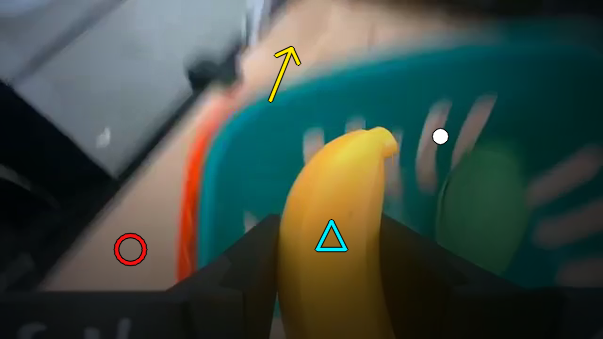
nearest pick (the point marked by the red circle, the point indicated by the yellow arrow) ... the point marked by the red circle
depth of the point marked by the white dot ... 19.2 cm
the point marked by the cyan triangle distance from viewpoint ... 8.7 cm
